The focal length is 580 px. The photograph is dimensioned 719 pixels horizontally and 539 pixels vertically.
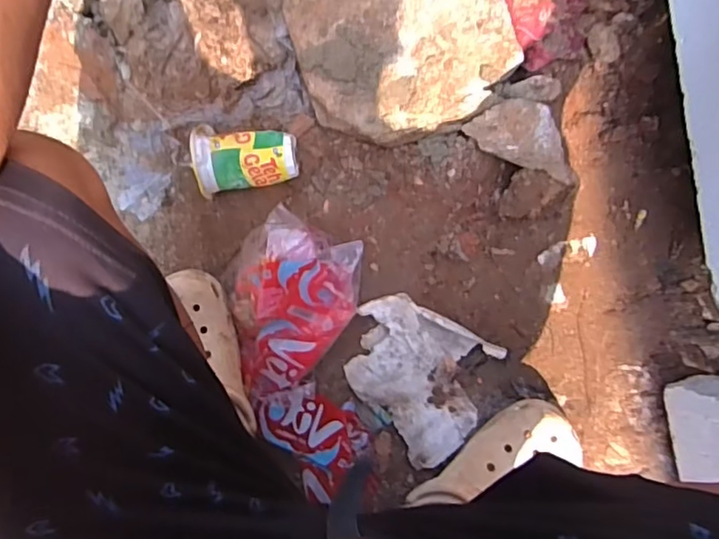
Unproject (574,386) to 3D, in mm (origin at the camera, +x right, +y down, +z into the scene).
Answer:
(217, 119, 611)

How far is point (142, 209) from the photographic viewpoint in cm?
60.1

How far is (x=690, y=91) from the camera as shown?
1.589 feet

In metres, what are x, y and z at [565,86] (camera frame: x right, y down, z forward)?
(0.206, -0.184, 0.602)

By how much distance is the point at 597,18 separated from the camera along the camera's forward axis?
1.916 feet

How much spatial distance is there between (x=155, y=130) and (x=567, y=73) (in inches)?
16.58

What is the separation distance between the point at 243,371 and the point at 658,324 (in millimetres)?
426

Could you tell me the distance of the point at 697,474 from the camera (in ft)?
1.792

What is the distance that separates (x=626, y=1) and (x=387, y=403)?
1.497 feet

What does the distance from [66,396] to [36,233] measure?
3.15 inches

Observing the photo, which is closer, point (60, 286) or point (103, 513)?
point (60, 286)

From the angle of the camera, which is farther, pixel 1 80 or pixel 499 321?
pixel 499 321

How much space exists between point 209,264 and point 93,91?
21.9 cm

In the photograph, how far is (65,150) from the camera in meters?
0.267

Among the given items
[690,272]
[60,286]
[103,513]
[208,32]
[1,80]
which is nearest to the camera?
[1,80]

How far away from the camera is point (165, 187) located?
597mm

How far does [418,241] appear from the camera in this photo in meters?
0.612

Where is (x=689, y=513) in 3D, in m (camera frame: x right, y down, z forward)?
(0.159, 0.118, 0.295)

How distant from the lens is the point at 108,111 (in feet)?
1.961

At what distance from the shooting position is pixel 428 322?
2.018 ft

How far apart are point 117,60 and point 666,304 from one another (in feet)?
2.006

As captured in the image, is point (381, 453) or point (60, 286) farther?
point (381, 453)

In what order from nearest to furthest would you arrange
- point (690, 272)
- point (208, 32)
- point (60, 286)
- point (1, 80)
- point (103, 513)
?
point (1, 80) < point (60, 286) < point (103, 513) < point (208, 32) < point (690, 272)
